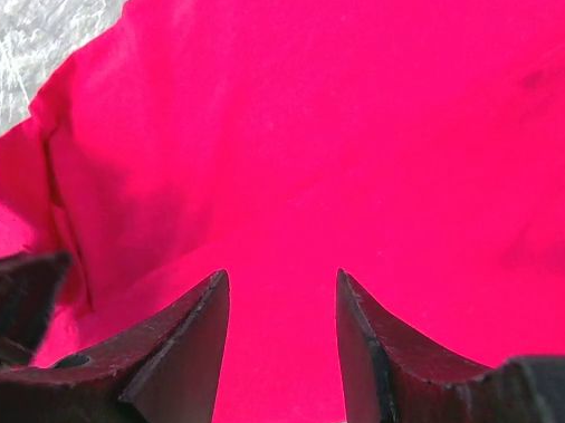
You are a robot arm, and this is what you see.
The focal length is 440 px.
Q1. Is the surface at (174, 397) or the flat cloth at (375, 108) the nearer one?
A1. the surface at (174, 397)

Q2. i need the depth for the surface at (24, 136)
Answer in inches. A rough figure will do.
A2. 15 in

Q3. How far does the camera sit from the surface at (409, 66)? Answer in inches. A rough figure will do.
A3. 9 in

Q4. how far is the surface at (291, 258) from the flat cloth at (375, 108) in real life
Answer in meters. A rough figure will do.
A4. 0.10 m

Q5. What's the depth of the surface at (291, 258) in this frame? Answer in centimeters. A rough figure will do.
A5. 27 cm

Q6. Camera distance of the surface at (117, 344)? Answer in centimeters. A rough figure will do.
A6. 9 cm

